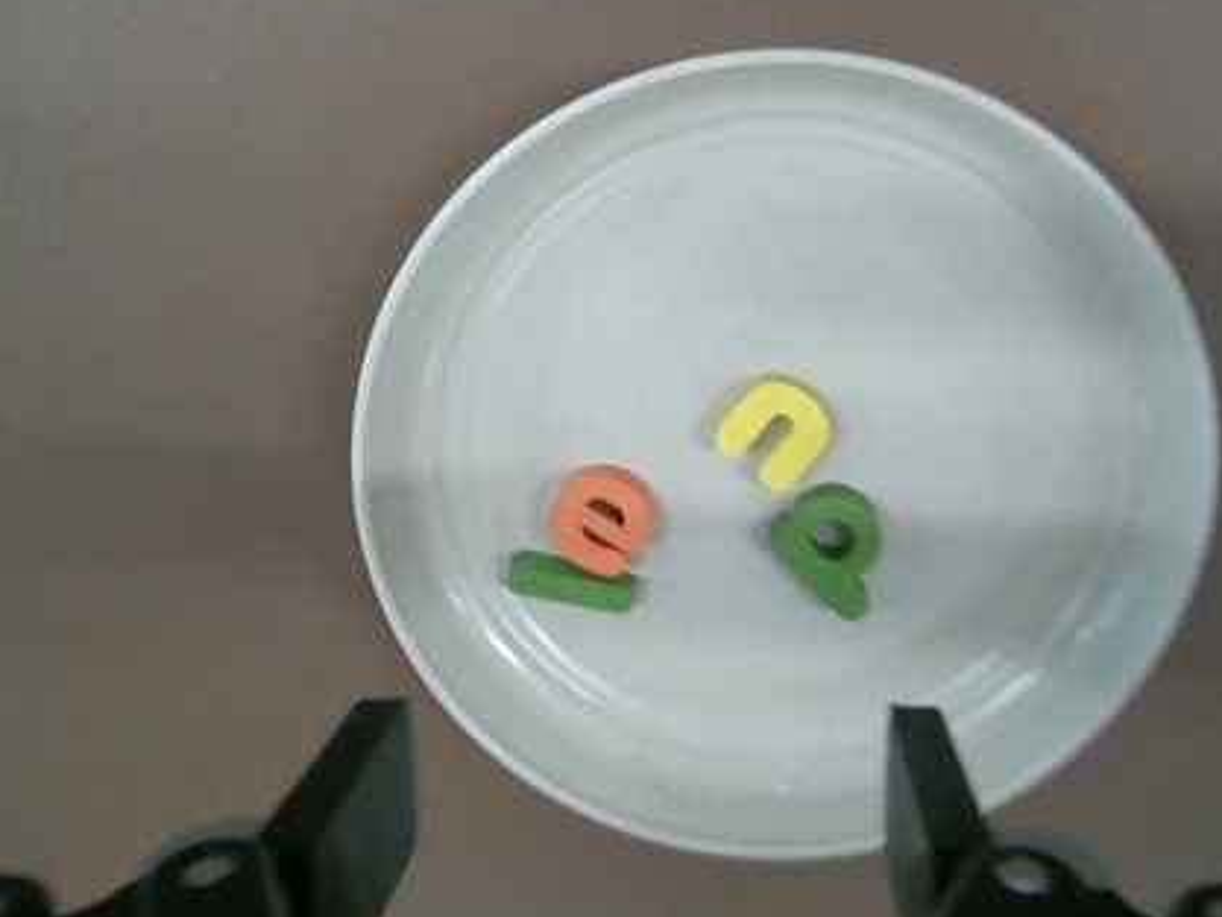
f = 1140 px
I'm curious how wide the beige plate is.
19.8 centimeters

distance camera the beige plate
26.6 centimeters

